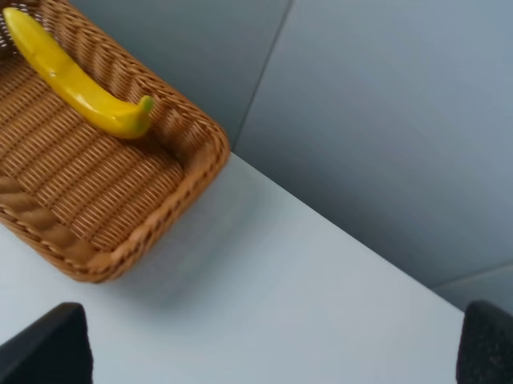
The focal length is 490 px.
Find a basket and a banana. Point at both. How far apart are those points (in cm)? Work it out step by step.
Basket: at (90, 198), depth ~ 50.4 cm
Banana: at (122, 119), depth ~ 49.5 cm
Difference across the image ~ 8.7 cm
Depth difference = 50.4 - 49.5 = 0.9 cm
Distance = sqrt(difference across the image**2 + depth difference**2) = sqrt(8.7**2 + 0.9**2) = 8.7 cm
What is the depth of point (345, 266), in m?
0.562
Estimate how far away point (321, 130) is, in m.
0.679
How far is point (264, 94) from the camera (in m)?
0.709
